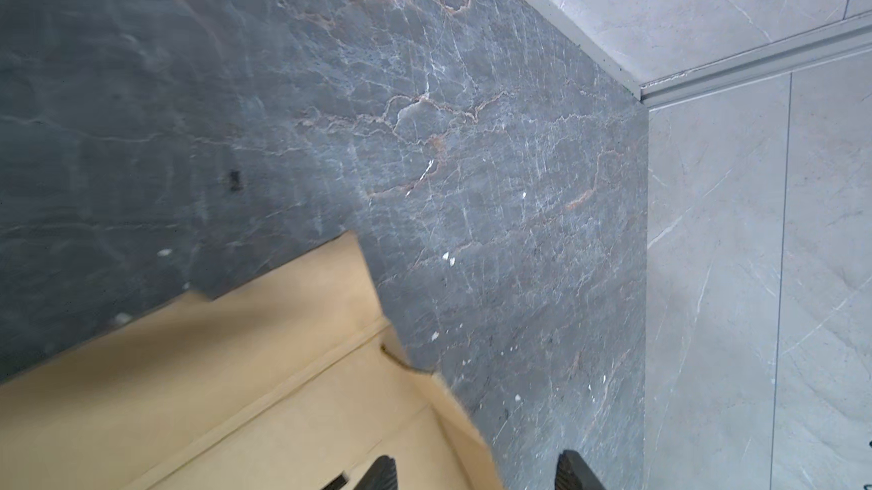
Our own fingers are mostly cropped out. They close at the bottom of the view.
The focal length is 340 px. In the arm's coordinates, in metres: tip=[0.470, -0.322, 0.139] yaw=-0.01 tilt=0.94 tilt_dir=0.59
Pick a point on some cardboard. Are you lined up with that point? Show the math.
Cardboard: at (172, 434)
Going straight down, the gripper lands at: (311, 392)
Offset right in the image ≈ -0.052 m
Offset up in the image ≈ -0.005 m
Image right, in the arm's axes = (cos(yaw), sin(yaw)) = (cos(-0.01), sin(-0.01)) = (1.000, -0.010)
Image up, in the arm's axes = (-sin(yaw), cos(yaw)) = (0.010, 1.000)
Move = offset right × image right + offset up × image up = -0.052 × (1.000, -0.010) + (-0.005) × (0.010, 1.000) = (-0.052, -0.004) m
New position = tip + move = (0.470, -0.322) + (-0.052, -0.004) = (0.418, -0.326) m
Length of the move = √((-0.052)² + (-0.004)²) = 0.052 m
Lined up (within 0.02 m)? 0.052 ≥ 0.02, so no
